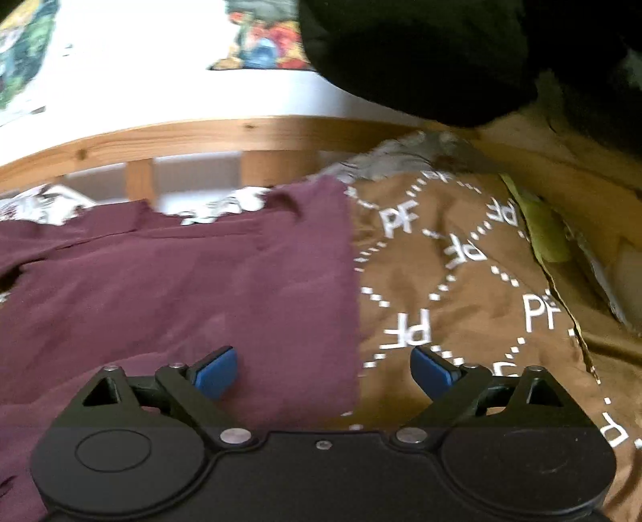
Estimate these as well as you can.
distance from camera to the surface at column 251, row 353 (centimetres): 19.2
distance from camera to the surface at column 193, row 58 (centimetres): 36.8
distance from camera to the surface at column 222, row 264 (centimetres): 24.9
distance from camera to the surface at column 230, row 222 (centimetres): 30.7
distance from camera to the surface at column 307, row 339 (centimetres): 19.3
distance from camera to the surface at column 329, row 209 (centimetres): 26.2
